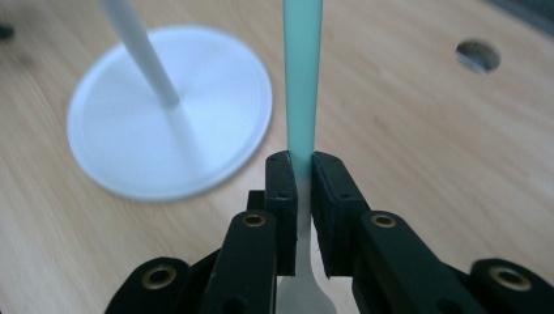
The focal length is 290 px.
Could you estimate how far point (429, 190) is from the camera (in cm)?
26.2

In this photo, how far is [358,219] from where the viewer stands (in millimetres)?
73

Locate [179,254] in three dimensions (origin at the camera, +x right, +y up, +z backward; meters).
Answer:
(-0.082, -0.083, -0.240)

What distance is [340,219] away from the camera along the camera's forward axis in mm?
76

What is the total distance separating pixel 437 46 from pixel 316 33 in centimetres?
32.6

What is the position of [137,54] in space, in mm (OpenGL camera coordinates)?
(-111, 82, -227)

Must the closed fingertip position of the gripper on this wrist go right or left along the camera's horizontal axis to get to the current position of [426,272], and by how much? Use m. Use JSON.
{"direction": "right", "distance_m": 0.019}

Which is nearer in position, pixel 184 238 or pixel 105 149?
pixel 184 238

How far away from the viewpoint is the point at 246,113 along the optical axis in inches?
11.26

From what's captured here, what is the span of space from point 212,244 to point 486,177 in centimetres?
26.1

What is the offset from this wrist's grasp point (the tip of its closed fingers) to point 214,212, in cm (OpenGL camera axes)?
(-6.4, -4.4, -14.3)

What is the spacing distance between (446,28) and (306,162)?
356mm

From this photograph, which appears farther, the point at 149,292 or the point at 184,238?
the point at 184,238

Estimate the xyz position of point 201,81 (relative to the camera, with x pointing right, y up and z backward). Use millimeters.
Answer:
(-80, 80, -303)

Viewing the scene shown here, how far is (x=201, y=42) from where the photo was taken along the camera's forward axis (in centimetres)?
32.6

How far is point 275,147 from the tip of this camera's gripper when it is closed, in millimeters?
171

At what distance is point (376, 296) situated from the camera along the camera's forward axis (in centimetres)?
6.6

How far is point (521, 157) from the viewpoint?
0.900 ft

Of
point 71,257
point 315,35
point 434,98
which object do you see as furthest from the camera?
point 434,98

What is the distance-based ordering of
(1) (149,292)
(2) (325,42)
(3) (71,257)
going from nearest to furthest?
(1) (149,292)
(3) (71,257)
(2) (325,42)

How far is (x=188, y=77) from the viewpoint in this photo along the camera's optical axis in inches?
12.02

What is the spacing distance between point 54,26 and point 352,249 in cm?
45.0

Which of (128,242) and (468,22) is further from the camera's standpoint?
(468,22)

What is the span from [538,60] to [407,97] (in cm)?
16.8

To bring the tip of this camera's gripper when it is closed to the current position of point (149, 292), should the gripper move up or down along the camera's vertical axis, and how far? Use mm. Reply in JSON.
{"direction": "down", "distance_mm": 18}

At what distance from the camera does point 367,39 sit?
0.339 metres

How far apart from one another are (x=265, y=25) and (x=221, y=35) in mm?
60
